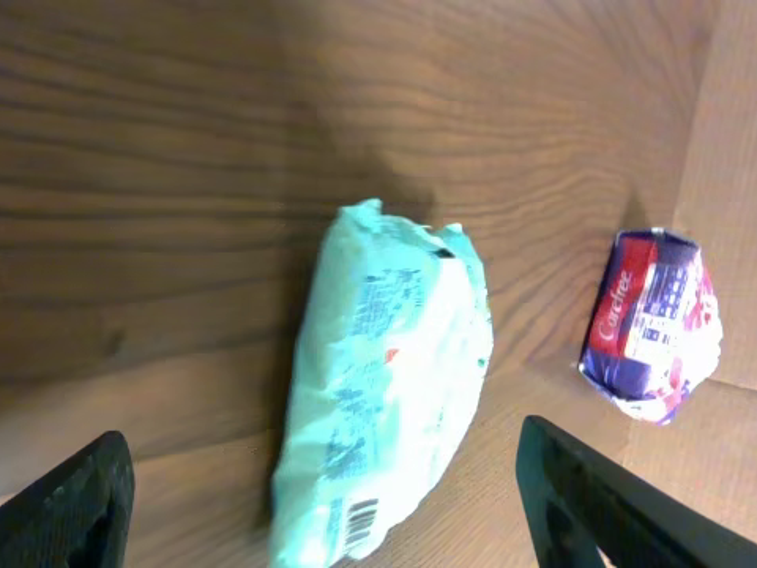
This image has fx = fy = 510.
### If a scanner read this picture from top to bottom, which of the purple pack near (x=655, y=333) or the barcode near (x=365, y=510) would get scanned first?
the purple pack

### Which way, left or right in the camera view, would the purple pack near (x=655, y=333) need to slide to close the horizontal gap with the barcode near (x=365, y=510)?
left

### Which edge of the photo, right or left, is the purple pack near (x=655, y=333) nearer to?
right

